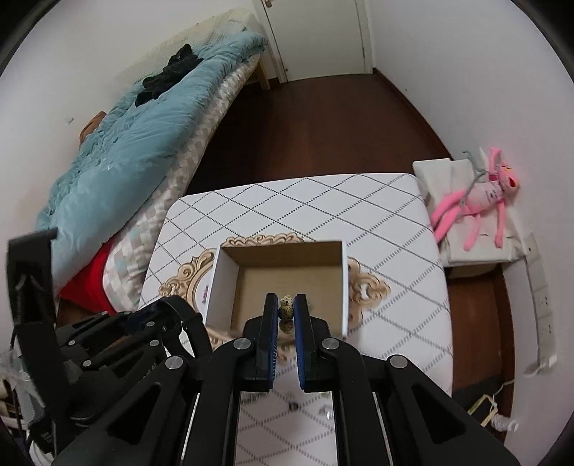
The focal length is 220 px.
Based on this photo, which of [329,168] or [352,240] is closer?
[352,240]

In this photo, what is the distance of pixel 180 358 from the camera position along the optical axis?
65 millimetres

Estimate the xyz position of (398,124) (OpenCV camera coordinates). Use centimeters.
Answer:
(72.1, -75.8, 112.4)

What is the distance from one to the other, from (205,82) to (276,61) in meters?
1.29

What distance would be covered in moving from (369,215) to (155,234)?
1.642ft

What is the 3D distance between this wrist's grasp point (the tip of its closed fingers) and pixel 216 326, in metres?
0.20

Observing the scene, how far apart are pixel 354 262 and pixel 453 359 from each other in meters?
0.63

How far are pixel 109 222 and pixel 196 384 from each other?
1.770 ft

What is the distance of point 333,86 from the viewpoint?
153.1 centimetres

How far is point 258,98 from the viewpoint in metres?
1.68

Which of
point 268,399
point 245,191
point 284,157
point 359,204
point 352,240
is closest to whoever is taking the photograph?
point 268,399

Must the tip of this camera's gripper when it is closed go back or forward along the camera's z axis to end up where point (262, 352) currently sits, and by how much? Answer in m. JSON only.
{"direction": "back", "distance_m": 0.054}

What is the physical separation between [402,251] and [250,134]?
4.461 feet

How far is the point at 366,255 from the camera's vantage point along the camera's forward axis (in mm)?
329

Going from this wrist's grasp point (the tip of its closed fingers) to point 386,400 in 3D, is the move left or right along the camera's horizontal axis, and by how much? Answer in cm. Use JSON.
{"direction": "right", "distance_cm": 3.2}

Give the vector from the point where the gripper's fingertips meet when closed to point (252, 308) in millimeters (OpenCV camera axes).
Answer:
(-51, 63, 201)

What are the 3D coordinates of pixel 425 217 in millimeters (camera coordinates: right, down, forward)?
(246, -46, 331)

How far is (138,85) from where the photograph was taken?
3.977 ft

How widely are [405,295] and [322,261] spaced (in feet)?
0.45

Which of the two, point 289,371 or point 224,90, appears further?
point 224,90

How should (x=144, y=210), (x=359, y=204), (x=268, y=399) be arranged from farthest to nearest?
(x=144, y=210) → (x=359, y=204) → (x=268, y=399)

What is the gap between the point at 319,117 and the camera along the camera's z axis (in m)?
1.31

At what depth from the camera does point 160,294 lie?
384 mm

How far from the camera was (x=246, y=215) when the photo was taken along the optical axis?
0.42m

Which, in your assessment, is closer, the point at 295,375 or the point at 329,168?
the point at 295,375

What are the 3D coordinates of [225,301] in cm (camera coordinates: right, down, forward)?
(-9.0, 8.7, 31.8)

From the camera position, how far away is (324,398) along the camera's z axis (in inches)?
9.58
